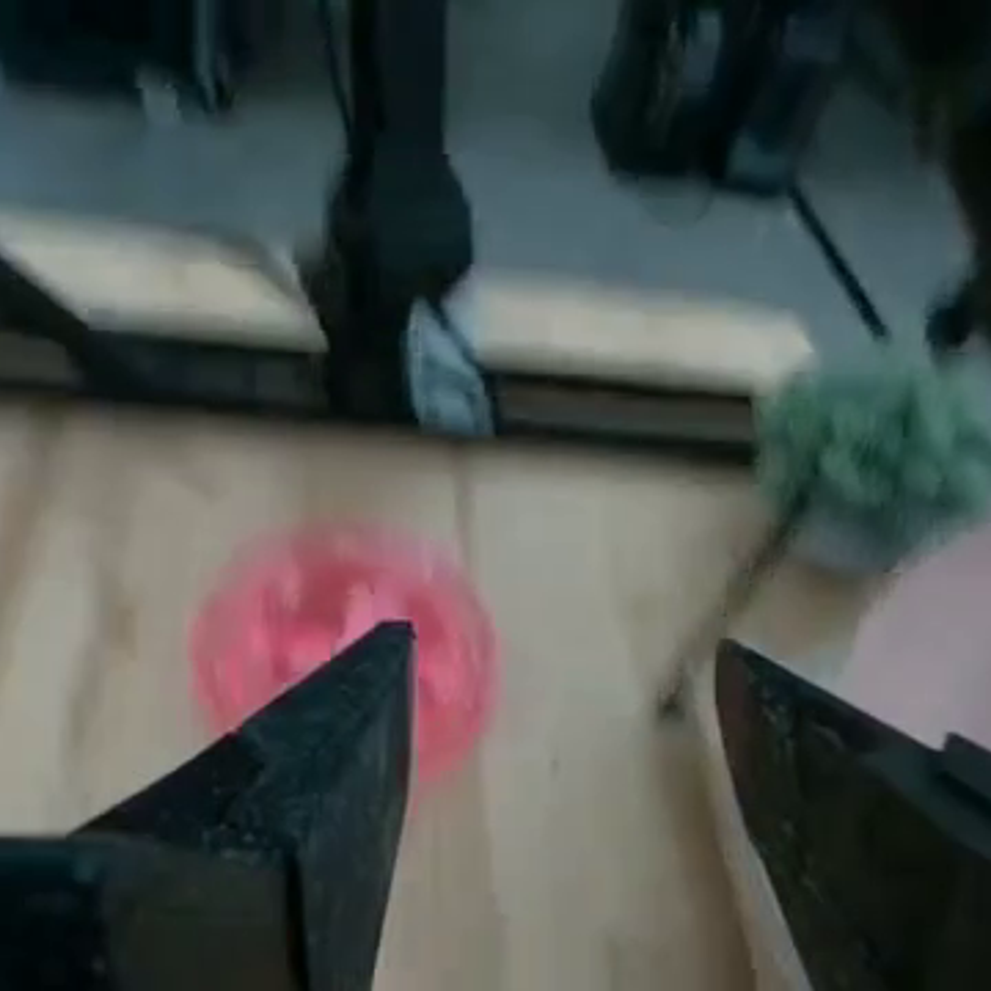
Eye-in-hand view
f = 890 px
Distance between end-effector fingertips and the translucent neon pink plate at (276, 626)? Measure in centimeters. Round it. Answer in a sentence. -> The distance separating the translucent neon pink plate at (276, 626) from the fingertips is 38 cm.
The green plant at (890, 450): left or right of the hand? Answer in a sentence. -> To reach the green plant at (890, 450), the hand has to go right.
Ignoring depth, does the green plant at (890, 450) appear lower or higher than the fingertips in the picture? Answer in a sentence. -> In the picture, the green plant at (890, 450) appears higher than the fingertips.
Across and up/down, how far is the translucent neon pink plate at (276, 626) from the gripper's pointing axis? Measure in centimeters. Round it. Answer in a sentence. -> In the tool frame, pointing the fingers straight at the translucent neon pink plate at (276, 626) calls for a shift of 11 cm to the left and 17 cm down.
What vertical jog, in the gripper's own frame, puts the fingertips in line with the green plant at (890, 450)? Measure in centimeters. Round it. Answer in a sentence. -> For the arm to point straight at the green plant at (890, 450), its up/down shift in the gripper's frame is 9 cm down.
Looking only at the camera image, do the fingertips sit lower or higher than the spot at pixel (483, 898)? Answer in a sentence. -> The fingertips are higher in the camera image.
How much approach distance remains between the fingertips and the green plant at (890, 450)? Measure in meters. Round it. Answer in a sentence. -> To be level with the green plant at (890, 450), the gripper must still advance 0.36 m.
